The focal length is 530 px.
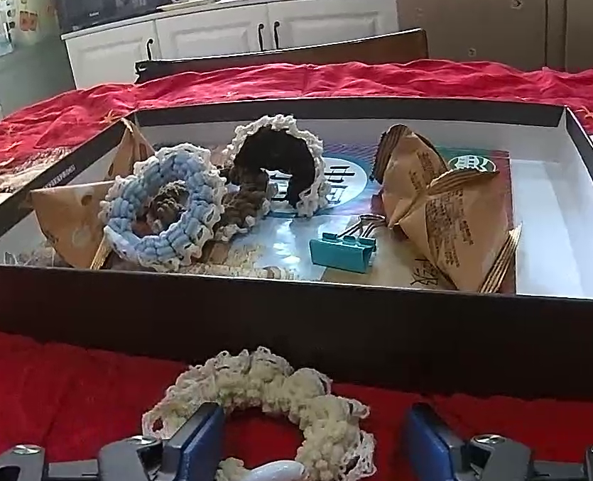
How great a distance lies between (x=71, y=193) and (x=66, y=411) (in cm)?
11.8

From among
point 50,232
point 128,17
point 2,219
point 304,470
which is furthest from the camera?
point 128,17

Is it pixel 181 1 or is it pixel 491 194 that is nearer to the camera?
pixel 491 194

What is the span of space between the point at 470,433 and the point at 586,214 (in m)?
0.146

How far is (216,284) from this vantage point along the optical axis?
0.173 m

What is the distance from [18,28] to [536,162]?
7.144 feet

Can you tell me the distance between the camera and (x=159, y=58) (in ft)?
6.150

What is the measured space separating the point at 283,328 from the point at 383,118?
0.210 meters

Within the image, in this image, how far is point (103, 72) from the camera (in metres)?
1.967

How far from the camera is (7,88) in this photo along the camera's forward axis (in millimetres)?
1846

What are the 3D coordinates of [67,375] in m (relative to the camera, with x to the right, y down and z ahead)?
(-0.095, 0.054, 0.199)

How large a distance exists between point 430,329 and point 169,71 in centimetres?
74.5

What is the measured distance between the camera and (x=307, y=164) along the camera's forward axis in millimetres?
258

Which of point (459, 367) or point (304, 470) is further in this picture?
point (459, 367)

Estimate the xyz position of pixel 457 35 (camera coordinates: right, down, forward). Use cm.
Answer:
(40.7, -53.7, 125.5)

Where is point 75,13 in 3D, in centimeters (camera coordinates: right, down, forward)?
(-90.6, -95.1, 190.5)

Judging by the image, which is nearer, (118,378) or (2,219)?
(118,378)

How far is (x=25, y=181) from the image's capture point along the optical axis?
0.417m

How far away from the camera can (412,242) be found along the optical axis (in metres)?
0.241

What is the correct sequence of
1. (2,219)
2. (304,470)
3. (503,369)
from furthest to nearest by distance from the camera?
(2,219), (503,369), (304,470)

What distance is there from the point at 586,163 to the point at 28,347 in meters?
0.293

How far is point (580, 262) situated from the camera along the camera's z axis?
218 millimetres

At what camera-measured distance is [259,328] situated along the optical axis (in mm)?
177
